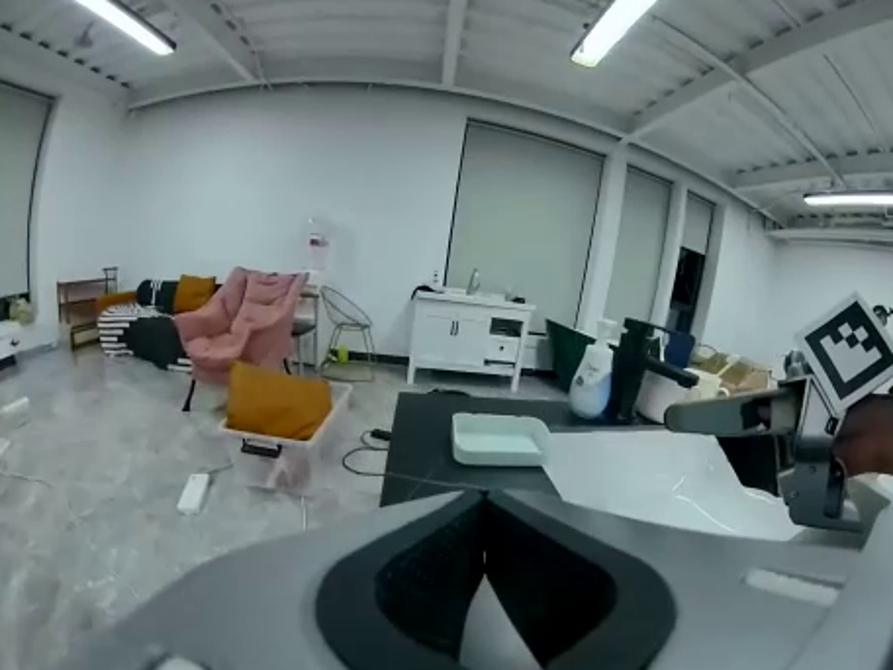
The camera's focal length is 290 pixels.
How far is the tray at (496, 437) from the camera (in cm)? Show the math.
Actual size ≈ 12.8 cm
Edge pixels: (450, 438), (546, 443)
Apparent size = √((546 - 450)² + (443 - 438)²) = 96 px
Distance = focal length × actual size / apparent size = 290 × 12.8 / 96 = 38.7 cm
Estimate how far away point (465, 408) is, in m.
0.468
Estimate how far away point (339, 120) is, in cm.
222.4
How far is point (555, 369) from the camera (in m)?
2.917
